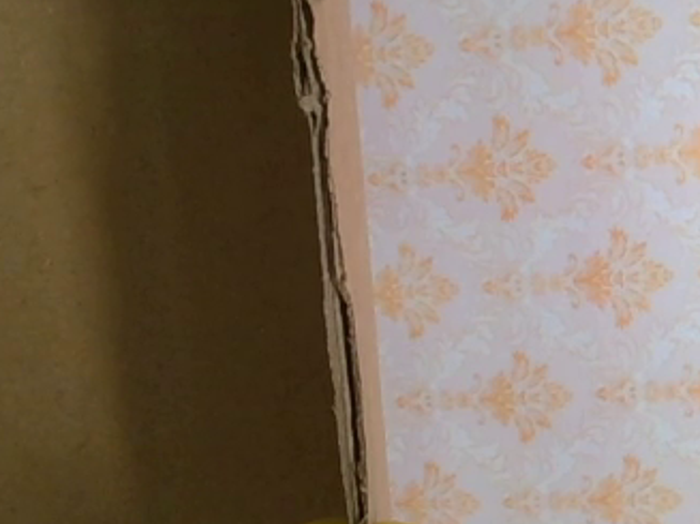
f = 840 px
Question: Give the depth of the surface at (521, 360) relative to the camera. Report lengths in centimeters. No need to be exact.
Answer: 51 cm.

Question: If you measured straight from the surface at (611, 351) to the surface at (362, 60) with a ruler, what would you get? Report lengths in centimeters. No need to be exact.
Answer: 23 cm.

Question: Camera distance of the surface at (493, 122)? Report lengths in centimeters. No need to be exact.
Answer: 48 cm.

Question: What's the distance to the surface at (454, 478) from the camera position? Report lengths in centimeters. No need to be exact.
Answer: 54 cm.

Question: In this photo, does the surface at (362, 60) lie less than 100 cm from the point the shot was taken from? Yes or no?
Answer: Yes.

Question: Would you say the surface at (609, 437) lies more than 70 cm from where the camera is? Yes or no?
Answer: No.

